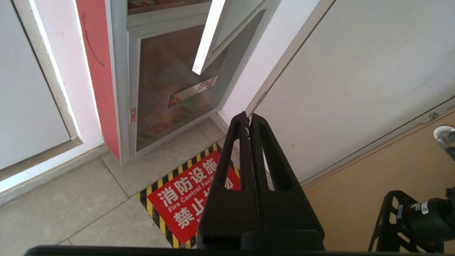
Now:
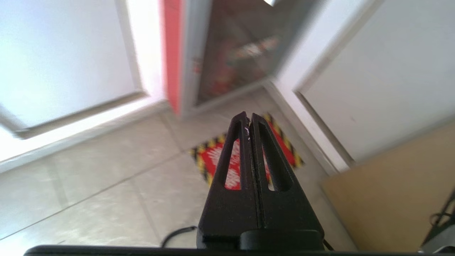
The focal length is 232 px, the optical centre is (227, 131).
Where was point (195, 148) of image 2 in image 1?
[143, 191]
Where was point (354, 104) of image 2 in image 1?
[293, 133]
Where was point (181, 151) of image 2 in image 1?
[127, 196]
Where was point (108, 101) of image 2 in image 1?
[33, 156]
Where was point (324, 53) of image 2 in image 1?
[260, 88]
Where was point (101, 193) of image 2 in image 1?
out of view
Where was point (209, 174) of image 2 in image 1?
[160, 217]
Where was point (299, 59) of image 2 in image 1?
[239, 93]
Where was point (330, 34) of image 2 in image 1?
[263, 71]
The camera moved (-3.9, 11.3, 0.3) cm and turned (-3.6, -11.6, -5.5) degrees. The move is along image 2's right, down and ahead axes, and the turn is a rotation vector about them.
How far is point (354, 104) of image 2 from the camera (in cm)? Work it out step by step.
Match in image 1: (293, 133)
Lens distortion: small
With the camera's turn undone = (293, 133) rotated by (3.6, 11.6, 5.5) degrees = (348, 127)
Parallax in y = 127 - 104 = 23 px
Pixels from centre = 127 - 131 = -4 px
Depth = (focal length * move down - pixels from centre * move ahead) / parallax = (232 * 11.3 - (-4) * 0.3) / 23 = (2621.6 - (-1.2)) / 23 = 2622.8 / 23 = 114.0 cm
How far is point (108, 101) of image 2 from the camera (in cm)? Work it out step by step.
Match in image 1: (33, 156)
Lens distortion: small
With the camera's turn undone = (33, 156) rotated by (3.6, 11.6, 5.5) degrees = (102, 125)
Parallax in y = 125 - 101 = 24 px
Pixels from centre = 125 - 131 = -6 px
Depth = (focal length * move down - pixels from centre * move ahead) / parallax = (232 * 11.3 - (-6) * 0.3) / 24 = (2621.6 - (-1.8)) / 24 = 2623.4 / 24 = 109.3 cm
